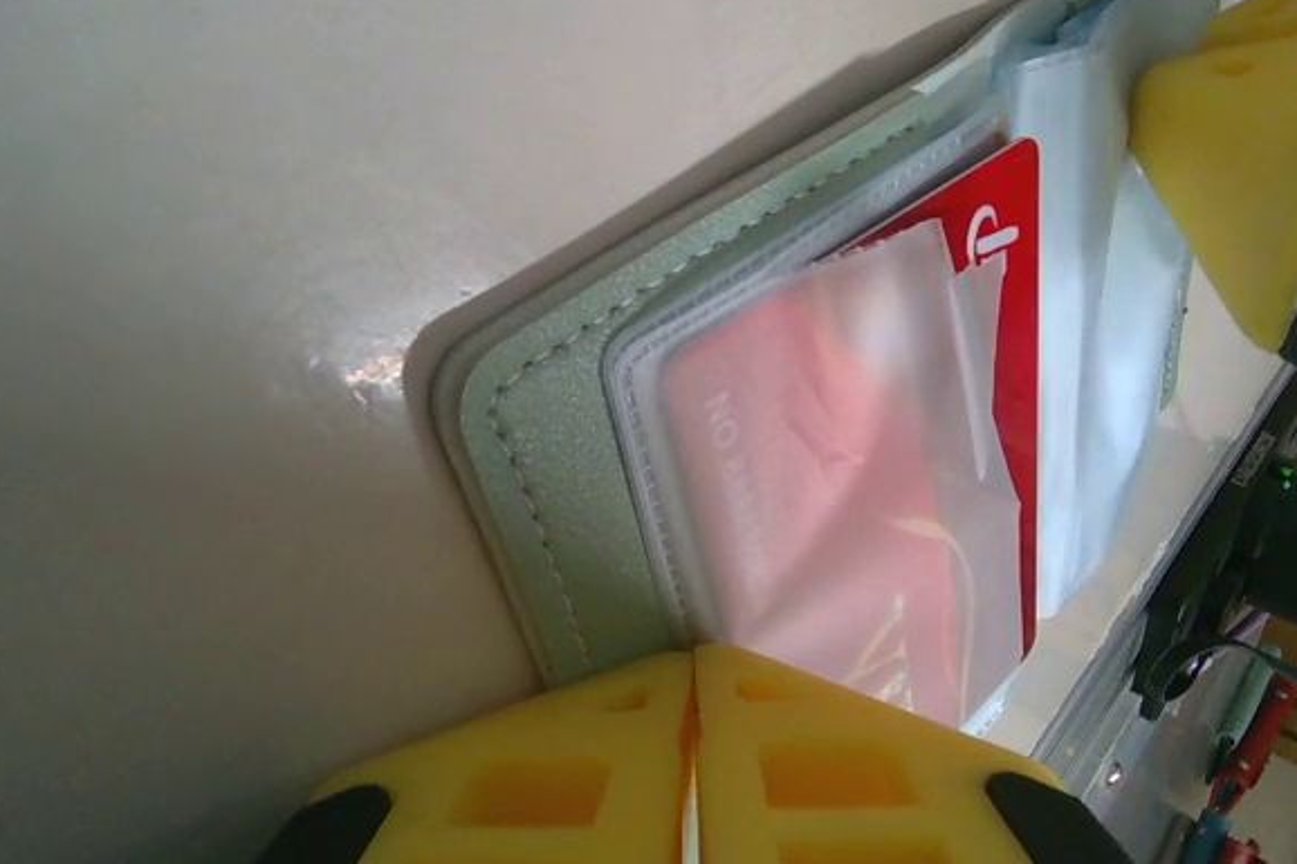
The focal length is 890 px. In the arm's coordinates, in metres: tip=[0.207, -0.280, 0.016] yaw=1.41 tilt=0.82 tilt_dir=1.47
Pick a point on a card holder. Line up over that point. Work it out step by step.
Card holder: at (539, 499)
Spot straight below the gripper: (668, 678)
Error right in the image ≈ -0.016 m
Error up in the image ≈ 0.032 m
Image right, in the arm's axes = (cos(yaw), sin(yaw)) = (cos(1.41), sin(1.41)) = (0.160, 0.987)
Image up, in the arm's axes = (-sin(yaw), cos(yaw)) = (-0.987, 0.160)
Move = error right · image right + error up · image up = -0.016 · (0.160, 0.987) + 0.032 · (-0.987, 0.160) = (-0.034, -0.011) m
New position = tip + move = (0.207, -0.280) + (-0.034, -0.011) = (0.173, -0.291) m
Length of the move = √((-0.034)² + (-0.011)²) = 0.036 m
Lined up already (within 0.02 m)? 0.036 ≥ 0.02, so no
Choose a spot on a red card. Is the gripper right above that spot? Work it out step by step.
Red card: at (1013, 299)
Spot straight below the gripper: (668, 678)
Error right in the image ≈ 0.054 m
Error up in the image ≈ 0.032 m
Image right, in the arm's axes = (cos(yaw), sin(yaw)) = (cos(1.41), sin(1.41)) = (0.160, 0.987)
Image up, in the arm's axes = (-sin(yaw), cos(yaw)) = (-0.987, 0.160)
Move = error right · image right + error up · image up = 0.054 · (0.160, 0.987) + 0.032 · (-0.987, 0.160) = (-0.023, 0.058) m
New position = tip + move = (0.207, -0.280) + (-0.023, 0.058) = (0.184, -0.222) m
Length of the move = √((-0.023)² + 0.058²) = 0.062 m
Lined up (within 0.02 m)? 0.062 ≥ 0.02, so no
